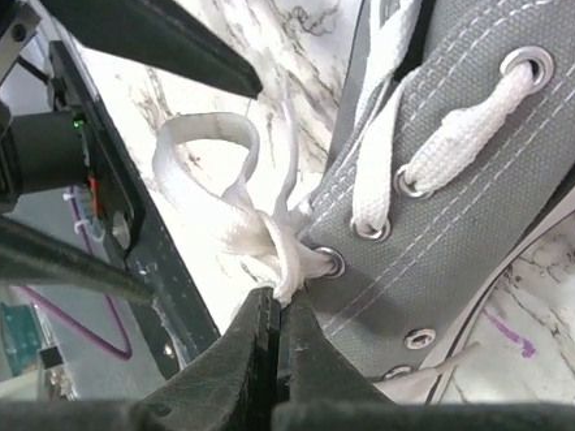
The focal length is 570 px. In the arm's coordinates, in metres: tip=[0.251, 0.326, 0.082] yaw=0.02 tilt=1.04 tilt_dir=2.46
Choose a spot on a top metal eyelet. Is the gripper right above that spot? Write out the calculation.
Top metal eyelet: at (540, 60)
Spot straight below the gripper: (452, 246)
Gap right in the image ≈ 0.054 m
Gap up in the image ≈ 0.060 m
Image right, in the arm's axes = (cos(yaw), sin(yaw)) = (cos(0.02), sin(0.02)) = (1.000, 0.020)
Image up, in the arm's axes = (-sin(yaw), cos(yaw)) = (-0.020, 1.000)
Move = gap right × image right + gap up × image up = 0.054 × (1.000, 0.020) + 0.060 × (-0.020, 1.000) = (0.053, 0.061) m
New position = tip + move = (0.251, 0.326) + (0.053, 0.061) = (0.304, 0.387) m
Distance to move = √(0.053² + 0.061²) = 0.081 m
Lined up (within 0.02 m)? 0.081 ≥ 0.02, so no
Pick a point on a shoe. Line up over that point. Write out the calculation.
Shoe: at (558, 25)
Spot straight below the gripper: (452, 246)
Gap right in the image ≈ 0.056 m
Gap up in the image ≈ 0.066 m
Image right, in the arm's axes = (cos(yaw), sin(yaw)) = (cos(0.02), sin(0.02)) = (1.000, 0.020)
Image up, in the arm's axes = (-sin(yaw), cos(yaw)) = (-0.020, 1.000)
Move = gap right × image right + gap up × image up = 0.056 × (1.000, 0.020) + 0.066 × (-0.020, 1.000) = (0.055, 0.067) m
New position = tip + move = (0.251, 0.326) + (0.055, 0.067) = (0.306, 0.393) m
Distance to move = √(0.055² + 0.067²) = 0.087 m
Lined up before the move (within 0.02 m)? 0.087 ≥ 0.02, so no
